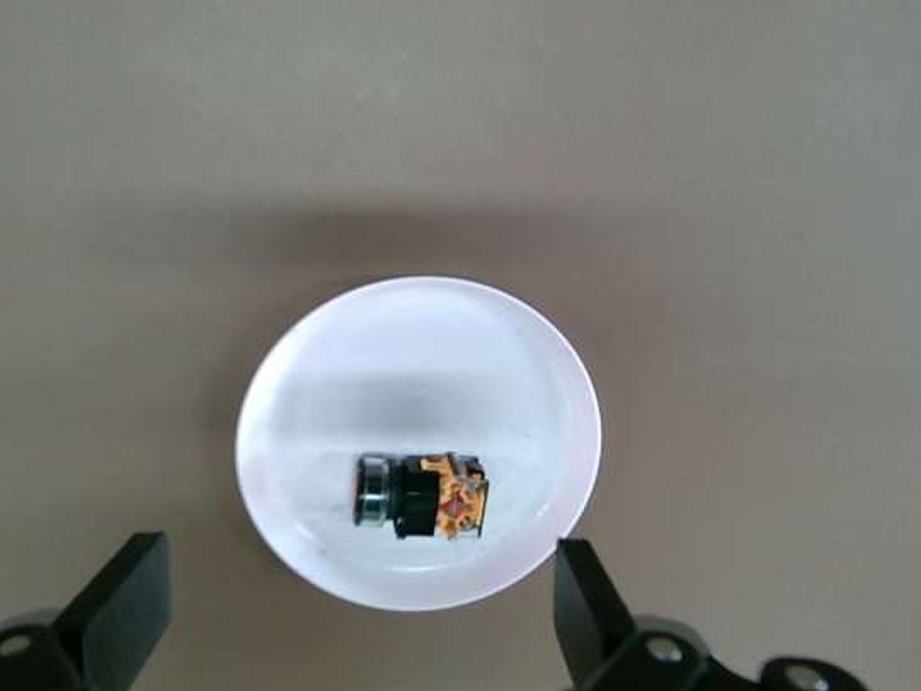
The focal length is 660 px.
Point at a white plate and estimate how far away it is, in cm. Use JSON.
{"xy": [404, 366], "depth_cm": 33.9}
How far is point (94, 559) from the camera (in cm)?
35.4
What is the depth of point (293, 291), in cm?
32.7
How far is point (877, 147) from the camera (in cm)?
33.0
